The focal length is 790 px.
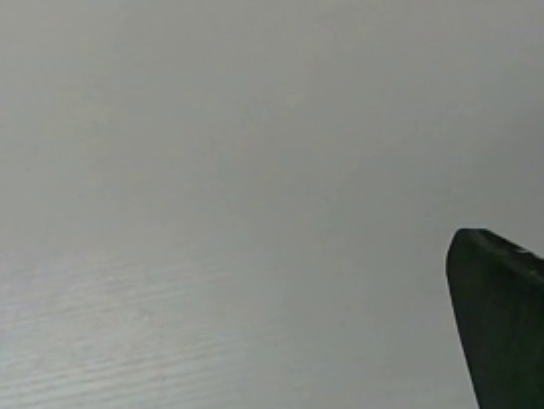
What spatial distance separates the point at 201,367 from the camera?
36.6 centimetres

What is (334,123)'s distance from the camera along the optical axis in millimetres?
404

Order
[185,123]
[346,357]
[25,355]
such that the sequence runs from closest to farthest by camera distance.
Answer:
[346,357], [25,355], [185,123]

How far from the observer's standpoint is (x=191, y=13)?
447 mm

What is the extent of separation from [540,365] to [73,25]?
40.3 cm

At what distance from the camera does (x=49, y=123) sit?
0.44 meters

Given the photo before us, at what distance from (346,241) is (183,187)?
0.09 meters

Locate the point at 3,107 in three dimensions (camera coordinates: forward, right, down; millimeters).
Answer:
(446, -156, -56)

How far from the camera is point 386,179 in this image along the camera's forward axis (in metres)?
0.39

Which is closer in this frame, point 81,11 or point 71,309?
point 71,309

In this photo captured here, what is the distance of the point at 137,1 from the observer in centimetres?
45.9

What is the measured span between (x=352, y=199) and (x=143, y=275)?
0.11 meters

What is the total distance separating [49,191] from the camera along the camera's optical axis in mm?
417

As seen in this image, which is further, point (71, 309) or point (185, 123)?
point (185, 123)

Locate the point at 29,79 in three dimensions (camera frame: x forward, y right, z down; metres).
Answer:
(0.450, -0.143, -0.073)

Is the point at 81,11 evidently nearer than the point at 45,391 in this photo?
No

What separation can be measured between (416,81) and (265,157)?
0.09m

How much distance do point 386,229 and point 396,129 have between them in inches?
2.10

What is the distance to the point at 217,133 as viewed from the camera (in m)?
0.41

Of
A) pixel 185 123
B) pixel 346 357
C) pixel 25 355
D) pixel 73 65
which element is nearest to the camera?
pixel 346 357

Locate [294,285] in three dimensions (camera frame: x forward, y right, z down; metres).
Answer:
(0.374, 0.010, 0.037)

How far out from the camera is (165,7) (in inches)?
17.83
